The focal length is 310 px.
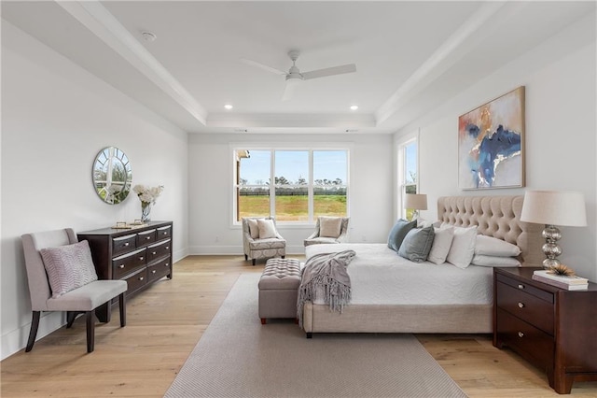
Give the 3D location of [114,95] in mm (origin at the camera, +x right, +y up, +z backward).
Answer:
(-2366, 1324, -3924)

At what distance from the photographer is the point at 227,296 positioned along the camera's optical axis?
3.86 metres

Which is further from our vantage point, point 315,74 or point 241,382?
point 315,74

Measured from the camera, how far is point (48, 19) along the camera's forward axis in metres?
2.38

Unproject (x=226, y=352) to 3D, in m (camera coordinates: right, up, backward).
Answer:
(-0.59, -1.25, -2.48)

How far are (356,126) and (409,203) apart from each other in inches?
79.2

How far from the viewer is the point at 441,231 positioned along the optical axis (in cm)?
303

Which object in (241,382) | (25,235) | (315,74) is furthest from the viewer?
(315,74)

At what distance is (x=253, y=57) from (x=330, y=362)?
3.17m

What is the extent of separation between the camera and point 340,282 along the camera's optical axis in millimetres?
2682

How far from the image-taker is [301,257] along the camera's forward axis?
246 inches

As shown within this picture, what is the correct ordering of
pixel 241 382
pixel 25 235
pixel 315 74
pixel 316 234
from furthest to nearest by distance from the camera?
pixel 316 234
pixel 315 74
pixel 25 235
pixel 241 382

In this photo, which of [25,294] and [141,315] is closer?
[25,294]

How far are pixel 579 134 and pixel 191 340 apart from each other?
3.63m

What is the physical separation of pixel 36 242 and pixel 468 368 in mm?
3531

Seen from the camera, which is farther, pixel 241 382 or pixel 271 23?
pixel 271 23

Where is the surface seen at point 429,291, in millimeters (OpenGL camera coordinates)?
(1152, -816, -2686)

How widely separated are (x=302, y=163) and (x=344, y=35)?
12.9 ft

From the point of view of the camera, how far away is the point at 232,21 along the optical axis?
2.73 metres

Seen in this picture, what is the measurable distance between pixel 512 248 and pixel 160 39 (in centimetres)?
386

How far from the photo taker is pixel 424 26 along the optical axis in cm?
282

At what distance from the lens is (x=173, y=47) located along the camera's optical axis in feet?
10.5

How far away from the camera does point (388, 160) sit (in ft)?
22.1
